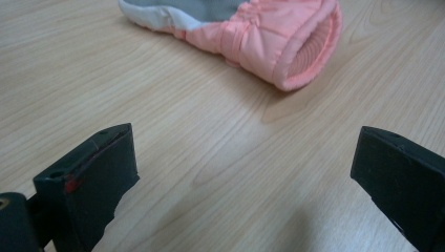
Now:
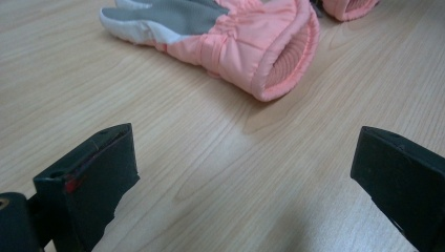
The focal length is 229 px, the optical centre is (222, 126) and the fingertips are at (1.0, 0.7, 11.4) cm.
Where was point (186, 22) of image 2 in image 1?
[207, 9]
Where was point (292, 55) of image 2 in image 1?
[314, 45]
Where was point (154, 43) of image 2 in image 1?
[173, 30]
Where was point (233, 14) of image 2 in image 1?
[255, 2]
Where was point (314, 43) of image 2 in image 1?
[336, 35]
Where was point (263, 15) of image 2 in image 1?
[287, 3]
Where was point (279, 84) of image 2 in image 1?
[300, 74]
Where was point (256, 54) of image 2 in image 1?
[280, 41]
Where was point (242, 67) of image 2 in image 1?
[265, 55]
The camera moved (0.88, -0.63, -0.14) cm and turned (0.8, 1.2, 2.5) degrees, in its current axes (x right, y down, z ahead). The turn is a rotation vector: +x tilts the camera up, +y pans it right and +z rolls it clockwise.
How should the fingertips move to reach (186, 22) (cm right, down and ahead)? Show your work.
Match in image 1: (207, 9)
Lens distortion: small
Without the rotation = (207, 9) rotated by (-0.8, -1.2, -2.5) degrees = (197, 14)
Shift in x = 197 - 186 = 11 px
Pixels from centre = 197 - 222 = -25 px
Depth = (focal length * move right - pixels from centre * move ahead) / shift = (229 * 0.88 - (-25) * (-0.14)) / 11 = (201.52 - 3.5) / 11 = 198.02 / 11 = 18.0 cm
Right of the camera = (x - centre x) * depth / focal length = (186 - 222) * 18.0 / 229 = -2.8 cm
Down from the camera = (y - centre y) * depth / focal length = (22 - 126) * 18.0 / 229 = -8.2 cm
Offset = (right, down, depth) - fingertips = (-2.8, -8.2, 18.0) - (1.0, 0.7, 11.4) = (-3.8, -8.9, 6.6) cm
Between the fingers? no
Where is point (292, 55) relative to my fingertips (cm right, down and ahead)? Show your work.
Match in image 1: (314, 45)
Lens distortion: small
Without the rotation = (314, 45) rotated by (-0.8, -1.2, -2.5) degrees = (305, 45)
Shift in x = 305 - 292 = 13 px
Pixels from centre = 305 - 222 = 83 px
Depth = (focal length * move right - pixels from centre * move ahead) / shift = (229 * 0.88 - 83 * (-0.14)) / 13 = (201.52 - (-11.62)) / 13 = 213.14 / 13 = 16.4 cm
Right of the camera = (x - centre x) * depth / focal length = (292 - 222) * 16.4 / 229 = 5.0 cm
Down from the camera = (y - centre y) * depth / focal length = (55 - 126) * 16.4 / 229 = -5.1 cm
Offset = (right, down, depth) - fingertips = (5.0, -5.1, 16.4) - (1.0, 0.7, 11.4) = (4.0, -5.8, 5.0) cm
Between the fingers? no
